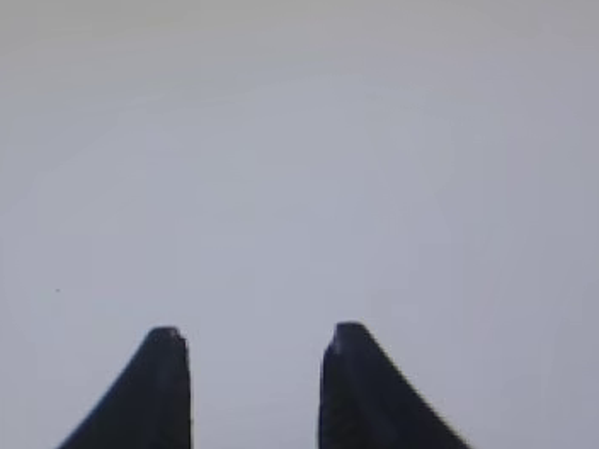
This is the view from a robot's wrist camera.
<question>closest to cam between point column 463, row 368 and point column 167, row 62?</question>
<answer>point column 463, row 368</answer>
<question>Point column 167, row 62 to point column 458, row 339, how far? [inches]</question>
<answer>8.4 in</answer>
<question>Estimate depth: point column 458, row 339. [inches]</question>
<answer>14.0 in</answer>
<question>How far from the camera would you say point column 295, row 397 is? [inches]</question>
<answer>13.4 in</answer>
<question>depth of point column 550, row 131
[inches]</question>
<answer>16.6 in</answer>
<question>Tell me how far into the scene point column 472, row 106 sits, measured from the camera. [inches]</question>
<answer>16.9 in</answer>
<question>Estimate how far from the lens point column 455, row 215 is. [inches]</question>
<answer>15.4 in</answer>
